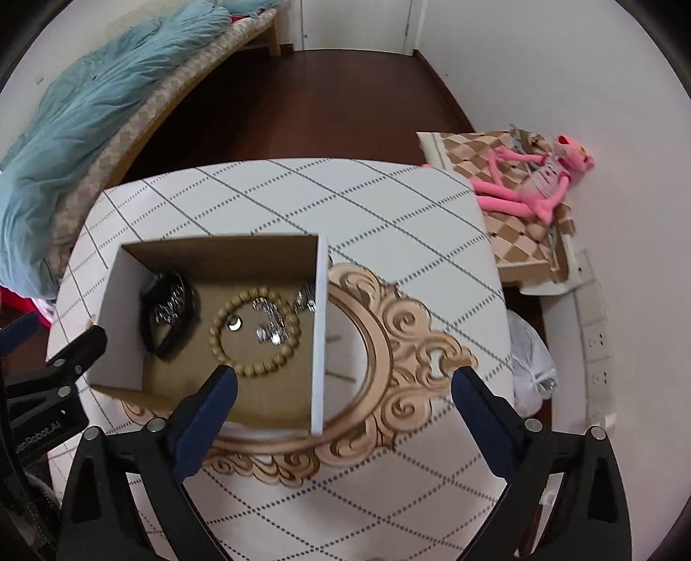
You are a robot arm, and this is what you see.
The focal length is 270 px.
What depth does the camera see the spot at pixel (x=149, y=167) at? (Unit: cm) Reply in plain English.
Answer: The camera is separated from the spot at pixel (x=149, y=167) by 89.4 centimeters.
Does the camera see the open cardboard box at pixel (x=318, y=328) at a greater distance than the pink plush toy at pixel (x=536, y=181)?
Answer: Nope.
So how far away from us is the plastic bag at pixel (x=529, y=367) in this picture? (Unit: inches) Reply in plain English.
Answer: Along the camera's viewing axis, the plastic bag at pixel (x=529, y=367) is 18.8 inches out.
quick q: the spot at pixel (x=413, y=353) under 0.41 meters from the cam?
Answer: Yep.
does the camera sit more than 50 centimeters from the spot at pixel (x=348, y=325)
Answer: Nope.
